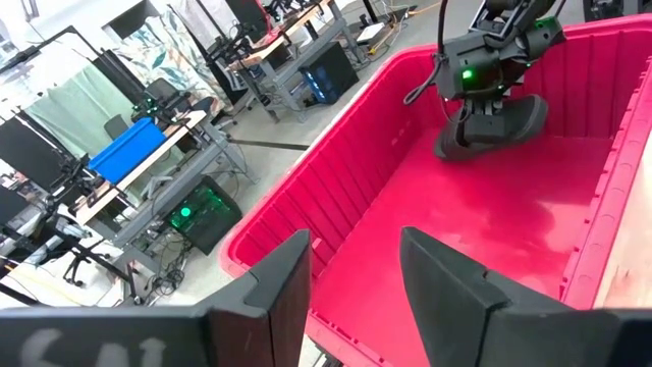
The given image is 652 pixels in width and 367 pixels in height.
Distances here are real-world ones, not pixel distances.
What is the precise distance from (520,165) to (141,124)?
2667 mm

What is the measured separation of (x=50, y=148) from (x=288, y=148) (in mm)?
1977

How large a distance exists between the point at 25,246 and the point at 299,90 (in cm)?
279.4

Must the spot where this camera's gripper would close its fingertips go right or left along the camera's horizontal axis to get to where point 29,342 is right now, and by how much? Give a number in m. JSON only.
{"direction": "left", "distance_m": 0.042}

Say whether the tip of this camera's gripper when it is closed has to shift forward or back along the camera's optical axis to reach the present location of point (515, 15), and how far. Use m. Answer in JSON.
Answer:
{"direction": "forward", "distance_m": 0.271}

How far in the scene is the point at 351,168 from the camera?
2.130 ft

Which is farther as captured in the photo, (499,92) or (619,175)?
(499,92)

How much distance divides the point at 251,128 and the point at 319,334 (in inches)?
171.85

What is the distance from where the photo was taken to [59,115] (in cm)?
292.3

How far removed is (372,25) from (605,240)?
14.316 feet

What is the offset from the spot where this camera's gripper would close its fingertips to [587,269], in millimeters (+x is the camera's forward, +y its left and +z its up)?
(152, -198, -47)

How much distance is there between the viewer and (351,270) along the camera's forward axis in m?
0.619

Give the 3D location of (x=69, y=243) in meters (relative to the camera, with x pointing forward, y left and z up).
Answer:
(2.569, 2.036, -0.443)

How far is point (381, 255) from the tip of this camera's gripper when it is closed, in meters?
0.523

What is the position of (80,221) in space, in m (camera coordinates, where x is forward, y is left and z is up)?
(2.333, 1.768, -0.249)

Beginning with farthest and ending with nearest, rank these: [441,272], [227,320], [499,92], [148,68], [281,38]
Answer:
[148,68] > [281,38] > [499,92] > [441,272] > [227,320]

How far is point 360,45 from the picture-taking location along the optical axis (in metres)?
3.894

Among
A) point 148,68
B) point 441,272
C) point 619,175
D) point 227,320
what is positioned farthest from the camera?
point 148,68

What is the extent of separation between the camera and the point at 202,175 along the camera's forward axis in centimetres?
282.3

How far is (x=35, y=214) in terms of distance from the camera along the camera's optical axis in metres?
2.288

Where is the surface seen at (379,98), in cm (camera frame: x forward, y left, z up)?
(67.2, -10.4, 18.0)

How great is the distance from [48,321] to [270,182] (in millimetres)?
3095

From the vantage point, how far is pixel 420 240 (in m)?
0.093

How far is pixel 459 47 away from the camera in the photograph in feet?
1.341

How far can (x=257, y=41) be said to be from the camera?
3542 mm

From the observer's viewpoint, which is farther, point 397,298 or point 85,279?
point 85,279

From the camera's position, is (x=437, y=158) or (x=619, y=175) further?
(x=437, y=158)
